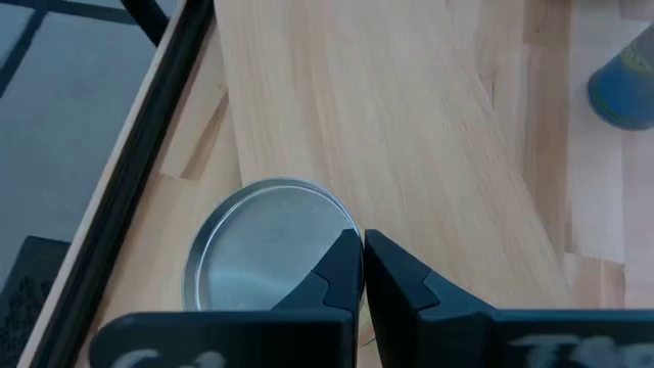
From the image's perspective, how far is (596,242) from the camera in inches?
10.13

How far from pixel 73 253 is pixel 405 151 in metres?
0.291

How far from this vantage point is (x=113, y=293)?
27.3 centimetres

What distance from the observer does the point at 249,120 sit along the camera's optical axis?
260 millimetres

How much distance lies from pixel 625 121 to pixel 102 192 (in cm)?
45.4

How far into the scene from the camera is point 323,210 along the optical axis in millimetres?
123

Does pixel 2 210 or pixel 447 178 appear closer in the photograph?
pixel 447 178

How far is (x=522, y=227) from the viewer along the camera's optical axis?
0.726 feet

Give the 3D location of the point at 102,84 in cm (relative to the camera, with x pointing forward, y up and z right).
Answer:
(131.9, 41.5, -91.5)

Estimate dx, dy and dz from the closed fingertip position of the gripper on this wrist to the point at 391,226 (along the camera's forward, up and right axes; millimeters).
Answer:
(119, -8, 32)

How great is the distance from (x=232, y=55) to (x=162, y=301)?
0.694ft

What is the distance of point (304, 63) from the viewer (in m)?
0.272

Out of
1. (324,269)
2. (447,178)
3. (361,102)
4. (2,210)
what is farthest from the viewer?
(2,210)

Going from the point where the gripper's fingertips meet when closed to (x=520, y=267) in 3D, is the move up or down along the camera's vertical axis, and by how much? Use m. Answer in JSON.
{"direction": "down", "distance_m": 0.033}

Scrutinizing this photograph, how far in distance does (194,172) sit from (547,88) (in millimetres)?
328

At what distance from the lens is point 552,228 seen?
0.263m

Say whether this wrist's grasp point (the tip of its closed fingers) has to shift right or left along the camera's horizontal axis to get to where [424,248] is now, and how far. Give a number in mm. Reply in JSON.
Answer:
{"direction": "right", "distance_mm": 53}

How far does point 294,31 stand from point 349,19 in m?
0.048

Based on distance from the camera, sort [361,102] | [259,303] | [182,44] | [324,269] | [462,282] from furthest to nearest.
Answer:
1. [182,44]
2. [361,102]
3. [462,282]
4. [259,303]
5. [324,269]

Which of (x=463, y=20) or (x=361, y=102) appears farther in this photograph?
(x=463, y=20)

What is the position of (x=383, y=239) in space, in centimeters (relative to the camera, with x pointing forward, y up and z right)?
(9.8, -1.5, 1.6)

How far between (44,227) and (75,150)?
296mm

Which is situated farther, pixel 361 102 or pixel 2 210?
pixel 2 210

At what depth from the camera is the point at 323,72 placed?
268 millimetres

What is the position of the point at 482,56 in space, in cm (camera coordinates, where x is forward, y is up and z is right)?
(31.1, 12.3, 14.4)

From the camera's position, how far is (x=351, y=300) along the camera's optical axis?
62 mm

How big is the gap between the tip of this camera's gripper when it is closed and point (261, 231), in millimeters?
40
